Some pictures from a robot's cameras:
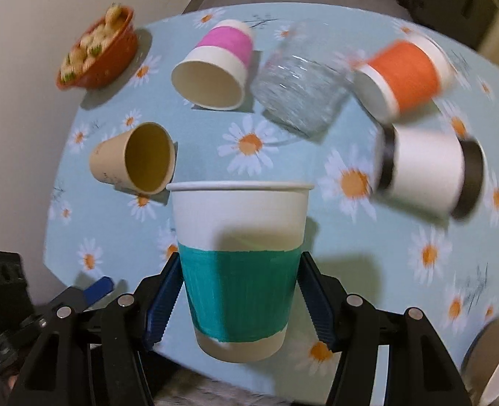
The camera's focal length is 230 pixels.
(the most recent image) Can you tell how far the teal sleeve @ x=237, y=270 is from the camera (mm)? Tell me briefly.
It's roughly 86 mm from the lens.
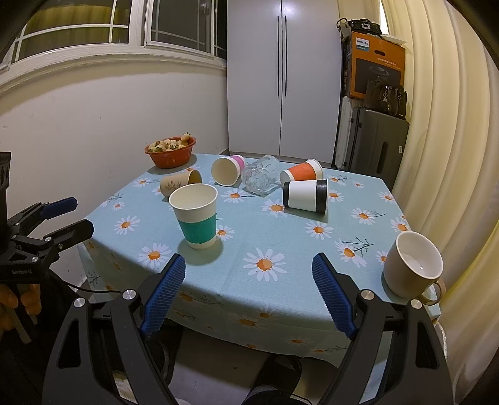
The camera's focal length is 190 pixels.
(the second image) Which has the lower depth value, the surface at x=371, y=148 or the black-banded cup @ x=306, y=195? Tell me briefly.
The nearer one is the black-banded cup @ x=306, y=195.
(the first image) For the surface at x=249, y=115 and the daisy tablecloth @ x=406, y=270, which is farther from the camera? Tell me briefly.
The surface at x=249, y=115 lies farther out.
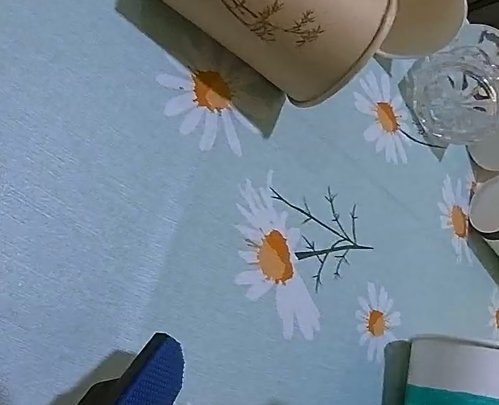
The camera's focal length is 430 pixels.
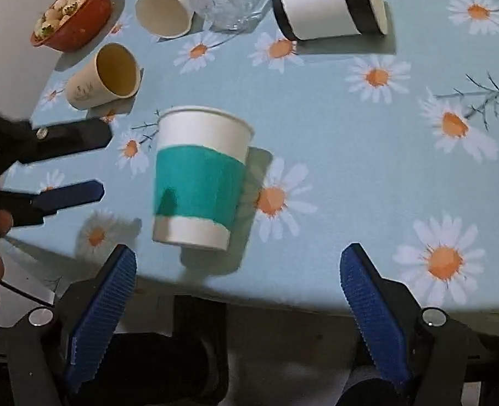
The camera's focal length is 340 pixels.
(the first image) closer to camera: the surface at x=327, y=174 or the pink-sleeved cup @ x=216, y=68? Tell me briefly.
The closer one is the pink-sleeved cup @ x=216, y=68.
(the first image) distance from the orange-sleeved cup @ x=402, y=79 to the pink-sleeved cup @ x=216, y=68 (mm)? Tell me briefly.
Looks like 159 mm.
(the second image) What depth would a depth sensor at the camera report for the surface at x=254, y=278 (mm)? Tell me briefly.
That's 263 mm.
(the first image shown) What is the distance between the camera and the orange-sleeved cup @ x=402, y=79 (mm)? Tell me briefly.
It's 133 mm away.
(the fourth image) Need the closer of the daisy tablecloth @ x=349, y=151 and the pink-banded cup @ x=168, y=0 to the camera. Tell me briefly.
The daisy tablecloth, it seems.
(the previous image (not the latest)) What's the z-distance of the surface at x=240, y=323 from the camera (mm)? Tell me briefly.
The depth is 166 mm.
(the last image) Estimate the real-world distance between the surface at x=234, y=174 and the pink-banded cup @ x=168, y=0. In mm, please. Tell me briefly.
My estimate is 249 mm.
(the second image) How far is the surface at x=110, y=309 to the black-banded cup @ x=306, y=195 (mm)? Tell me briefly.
~356 mm
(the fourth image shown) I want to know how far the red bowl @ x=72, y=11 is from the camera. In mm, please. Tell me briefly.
Estimated at 449 mm.
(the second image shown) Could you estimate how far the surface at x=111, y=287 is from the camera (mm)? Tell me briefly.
Roughly 394 mm from the viewpoint.
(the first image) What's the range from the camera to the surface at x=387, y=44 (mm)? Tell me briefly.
I'd say 191 mm.
